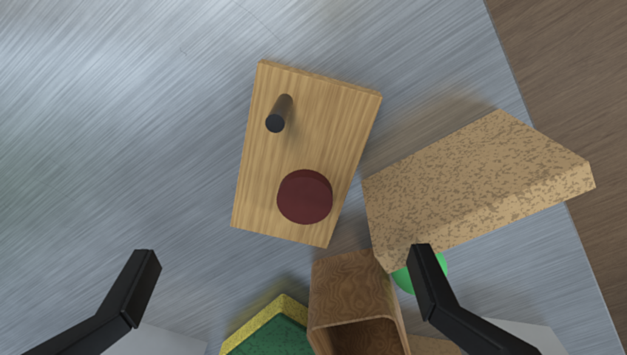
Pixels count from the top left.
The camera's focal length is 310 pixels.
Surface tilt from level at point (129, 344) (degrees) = 90
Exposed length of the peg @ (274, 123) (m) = 0.04
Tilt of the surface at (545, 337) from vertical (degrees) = 0
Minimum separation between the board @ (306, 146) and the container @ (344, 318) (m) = 0.02
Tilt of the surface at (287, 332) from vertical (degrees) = 90
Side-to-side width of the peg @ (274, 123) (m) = 0.01
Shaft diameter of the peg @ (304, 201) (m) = 0.04
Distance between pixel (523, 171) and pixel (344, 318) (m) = 0.13
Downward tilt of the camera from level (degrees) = 61
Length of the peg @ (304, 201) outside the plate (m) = 0.01
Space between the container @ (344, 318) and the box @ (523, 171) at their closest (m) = 0.05
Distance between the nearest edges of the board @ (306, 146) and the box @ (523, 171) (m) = 0.01
